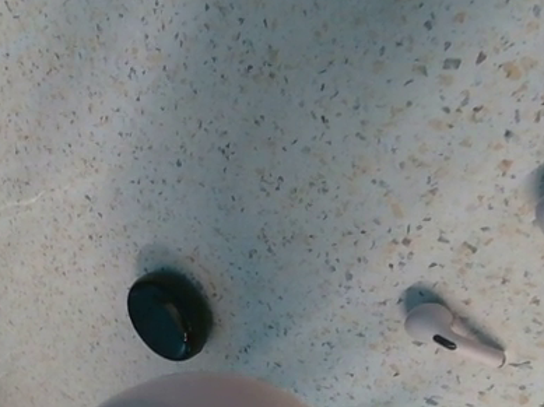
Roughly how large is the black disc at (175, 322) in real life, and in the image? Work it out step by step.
True size ≈ 4.6 cm
Endpoints: (144, 276), (195, 352)
Apparent size = √((195 - 144)² + (352 - 276)²) = 92 px
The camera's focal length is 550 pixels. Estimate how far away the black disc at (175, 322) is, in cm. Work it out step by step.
Distance = focal length × true size / apparent size = 550 × 4.6 / 92 = 27.5 cm
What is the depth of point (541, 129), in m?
0.145
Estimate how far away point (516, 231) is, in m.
0.161
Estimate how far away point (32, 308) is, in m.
0.426
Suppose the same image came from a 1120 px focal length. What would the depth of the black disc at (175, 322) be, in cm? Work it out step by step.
Distance = focal length × true size / apparent size = 1120 × 4.6 / 92 = 56.0 cm
